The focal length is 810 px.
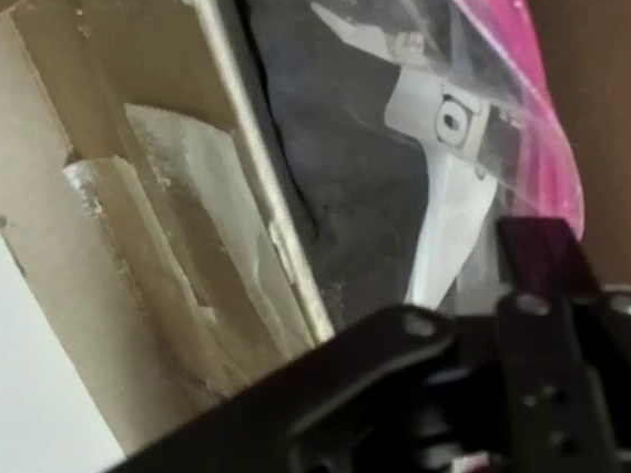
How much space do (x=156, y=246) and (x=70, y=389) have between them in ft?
0.854

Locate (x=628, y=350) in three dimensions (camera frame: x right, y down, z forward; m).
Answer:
(0.044, 0.016, 0.113)

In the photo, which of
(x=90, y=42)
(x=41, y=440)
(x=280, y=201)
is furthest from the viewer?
(x=41, y=440)

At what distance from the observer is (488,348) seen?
0.121m

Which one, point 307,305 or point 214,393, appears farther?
point 214,393

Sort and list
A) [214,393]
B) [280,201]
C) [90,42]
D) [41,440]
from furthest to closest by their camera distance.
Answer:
[41,440], [214,393], [90,42], [280,201]

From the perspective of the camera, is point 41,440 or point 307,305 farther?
point 41,440

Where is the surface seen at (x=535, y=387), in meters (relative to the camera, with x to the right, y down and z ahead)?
(0.027, 0.018, 0.098)

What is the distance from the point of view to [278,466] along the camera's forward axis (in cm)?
9.4

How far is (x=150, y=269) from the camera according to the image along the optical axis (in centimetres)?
27.1

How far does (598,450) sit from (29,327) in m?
0.417

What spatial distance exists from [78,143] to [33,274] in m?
0.045

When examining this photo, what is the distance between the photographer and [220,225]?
21.4 centimetres

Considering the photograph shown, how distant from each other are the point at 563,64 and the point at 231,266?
0.360ft

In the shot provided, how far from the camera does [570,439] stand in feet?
0.292

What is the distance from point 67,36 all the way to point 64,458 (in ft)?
1.149

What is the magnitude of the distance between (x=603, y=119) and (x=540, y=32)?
1.23 inches

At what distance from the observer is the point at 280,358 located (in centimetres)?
23.2

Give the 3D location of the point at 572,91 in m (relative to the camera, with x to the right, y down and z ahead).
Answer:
(0.074, -0.042, 0.228)

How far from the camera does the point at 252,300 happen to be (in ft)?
0.739

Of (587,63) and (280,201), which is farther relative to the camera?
(587,63)

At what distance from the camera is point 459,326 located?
0.423 feet

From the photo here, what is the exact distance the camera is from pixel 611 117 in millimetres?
219
